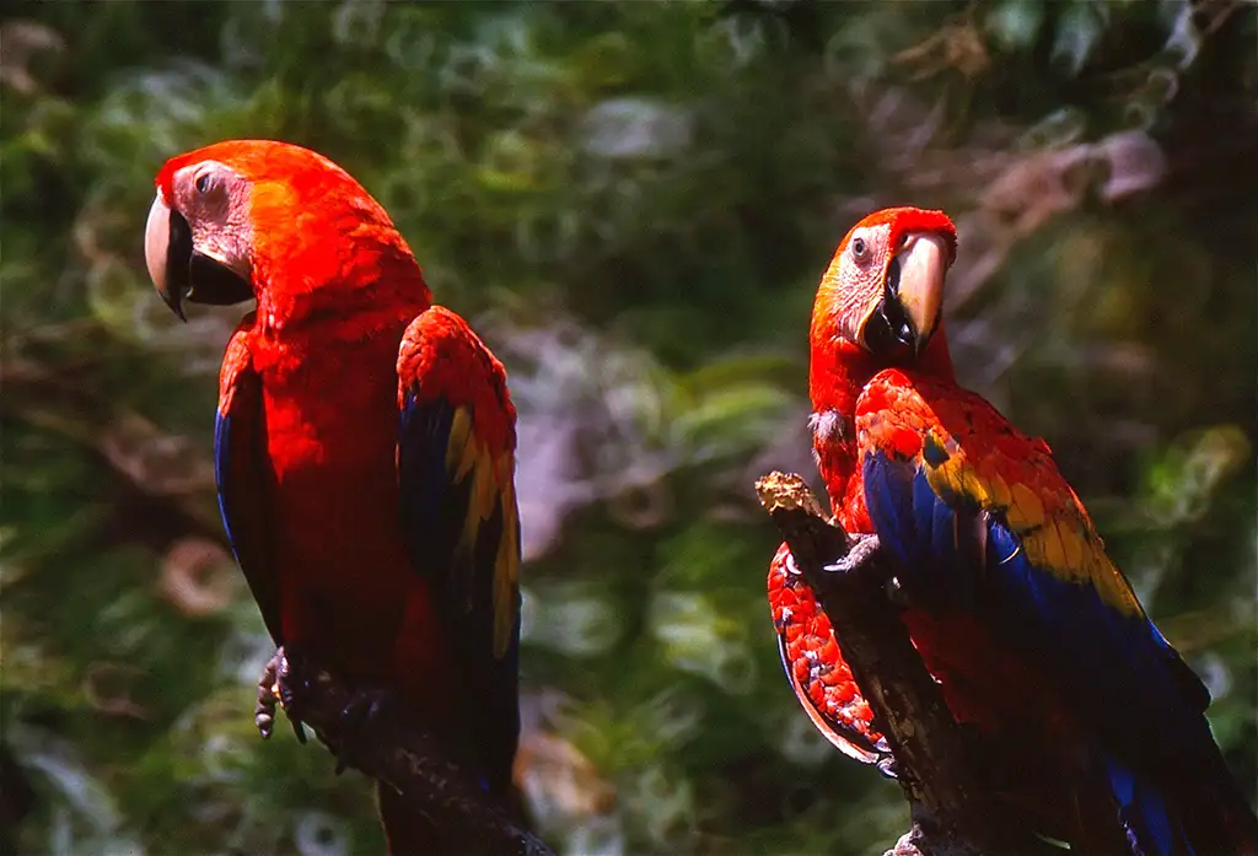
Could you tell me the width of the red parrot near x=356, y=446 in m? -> 0.159 m
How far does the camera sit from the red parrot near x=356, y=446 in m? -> 1.062 m
